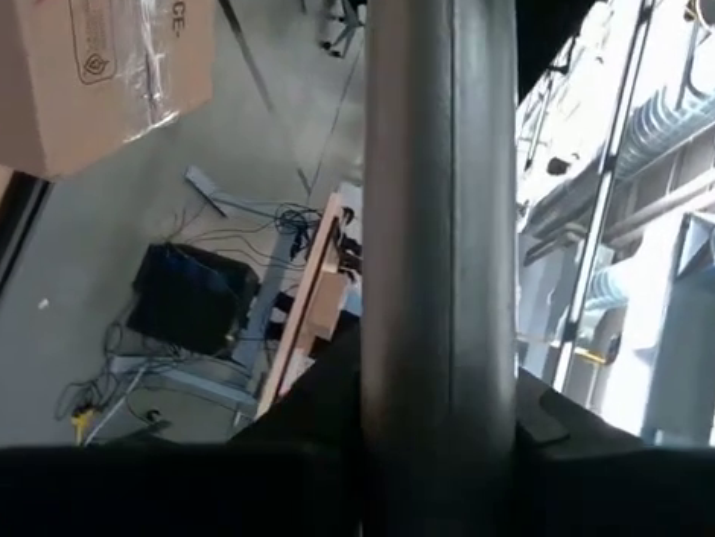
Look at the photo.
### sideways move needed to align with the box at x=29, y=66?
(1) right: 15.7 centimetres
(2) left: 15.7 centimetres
(2)

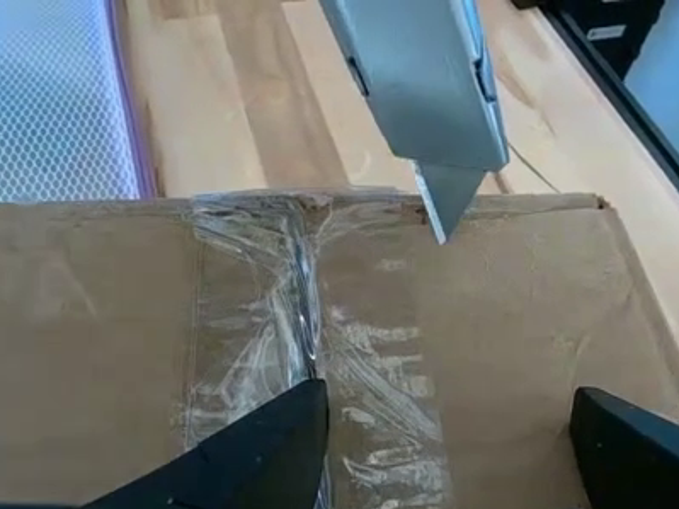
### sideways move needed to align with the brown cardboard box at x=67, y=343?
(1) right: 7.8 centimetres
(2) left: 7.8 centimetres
(2)

